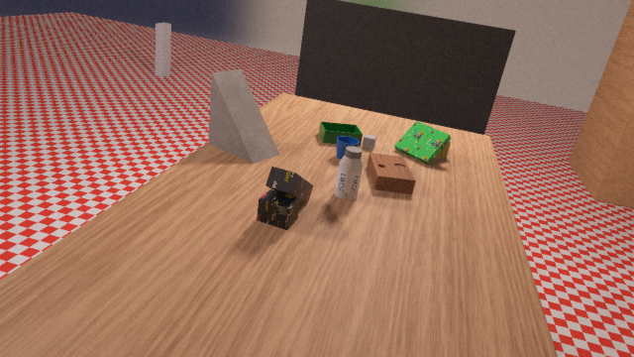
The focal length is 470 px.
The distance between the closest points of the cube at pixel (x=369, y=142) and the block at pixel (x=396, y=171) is 9.9 centimeters.
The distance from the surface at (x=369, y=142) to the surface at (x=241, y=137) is 32.5 centimeters.
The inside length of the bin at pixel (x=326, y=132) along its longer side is 8.8 centimeters.
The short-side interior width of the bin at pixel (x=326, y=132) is 6.3 centimeters.
